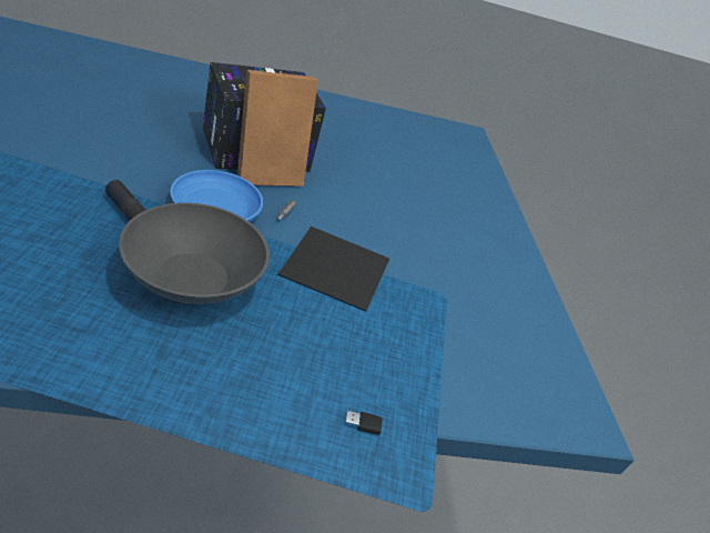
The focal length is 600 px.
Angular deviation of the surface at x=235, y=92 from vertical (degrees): 90°
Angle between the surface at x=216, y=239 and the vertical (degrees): 47°
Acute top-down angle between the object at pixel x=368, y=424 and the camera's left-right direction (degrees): 6°
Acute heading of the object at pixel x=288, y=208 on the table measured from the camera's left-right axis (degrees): 70°
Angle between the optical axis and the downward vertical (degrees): 52°
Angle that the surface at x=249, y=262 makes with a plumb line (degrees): 44°
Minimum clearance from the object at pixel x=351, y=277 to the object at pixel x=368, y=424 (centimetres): 13.7 cm
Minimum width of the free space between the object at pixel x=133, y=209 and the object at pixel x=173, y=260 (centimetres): 2.5 cm
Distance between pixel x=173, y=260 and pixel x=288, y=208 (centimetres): 17.1 cm
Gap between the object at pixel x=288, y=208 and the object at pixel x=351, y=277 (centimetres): 3.2 cm
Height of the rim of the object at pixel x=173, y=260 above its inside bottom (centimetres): 4.0 cm
